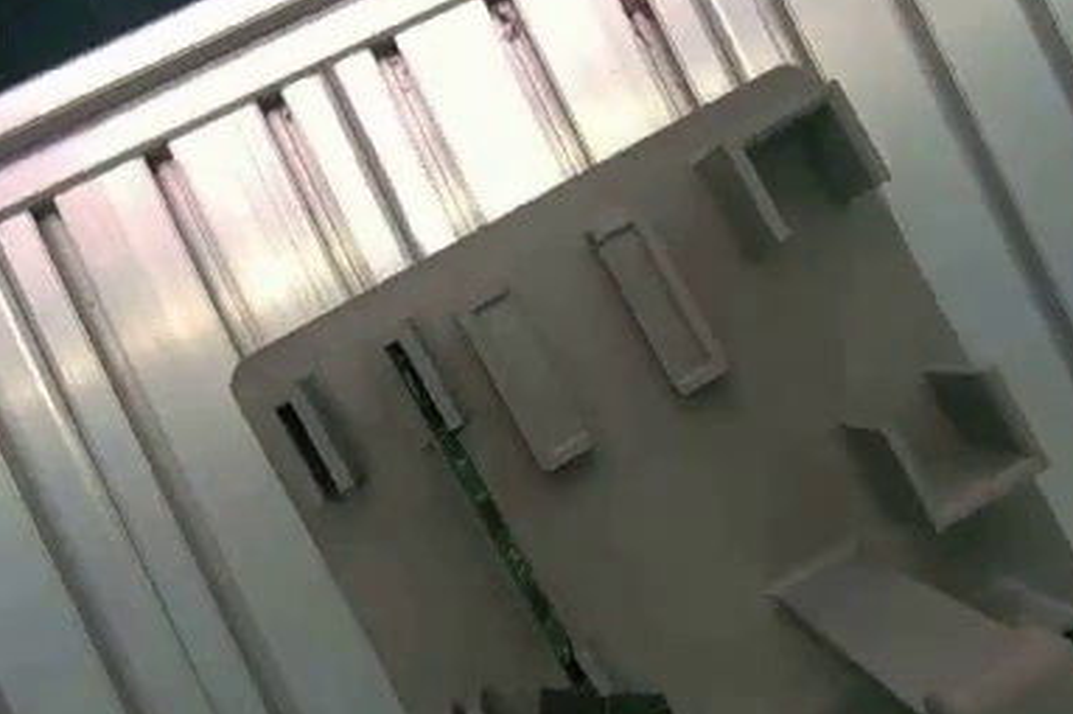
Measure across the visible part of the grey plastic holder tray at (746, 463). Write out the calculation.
Actual span ≈ 20.1 cm
Edges: (410, 713), (1004, 387)
Span in pixels = √((1004 - 410)² + (713 - 387)²) = 678 px
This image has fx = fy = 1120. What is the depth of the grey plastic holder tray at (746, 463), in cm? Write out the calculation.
Depth = focal length × actual span / span in pixels = 1120 × 20.1 / 678 = 33.2 cm
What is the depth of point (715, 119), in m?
0.350
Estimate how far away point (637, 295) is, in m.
0.339
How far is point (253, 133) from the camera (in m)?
0.351
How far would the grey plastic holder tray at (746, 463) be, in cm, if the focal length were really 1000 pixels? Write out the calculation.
Depth = focal length × actual span / span in pixels = 1000 × 20.1 / 678 = 29.6 cm
